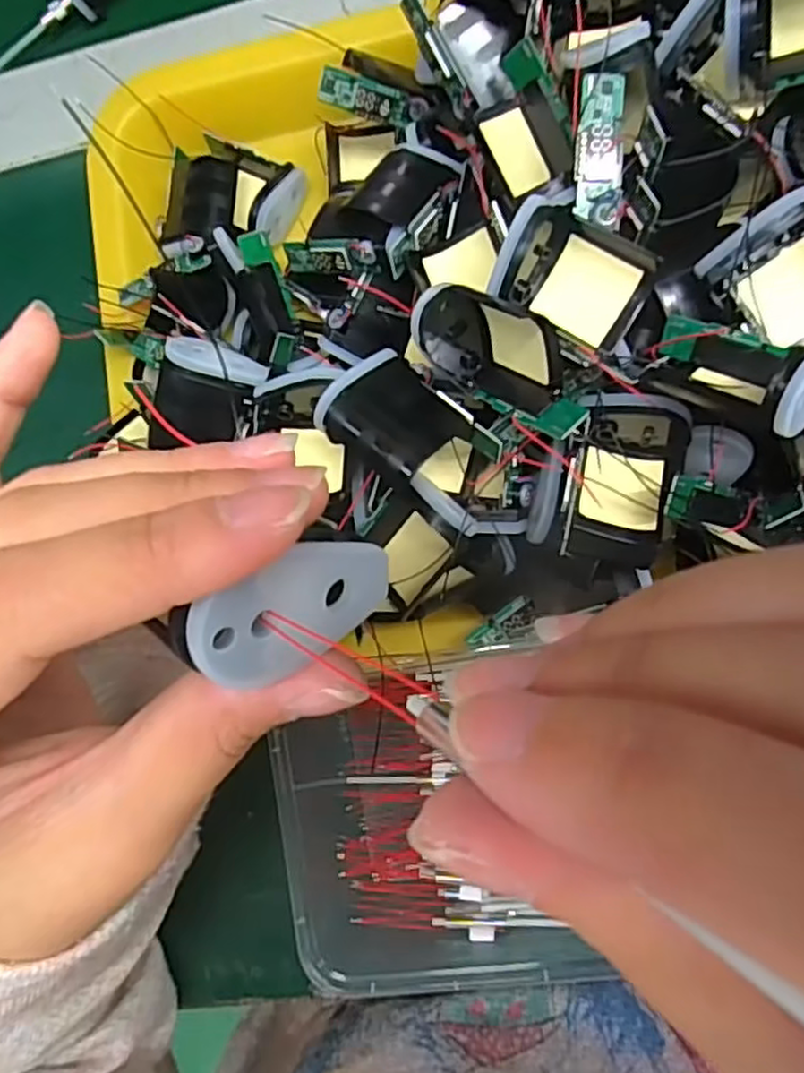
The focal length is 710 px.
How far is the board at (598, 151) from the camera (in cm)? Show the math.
Opposite edges: (600, 72), (597, 226)
Actual size ≈ 4.6 cm
Size in the image = √((600 − 597)² + (226 − 72)²) = 154 px
Distance from the camera = focal length × actual size / size in the image = 710 × 4.6 / 154 = 21.2 cm
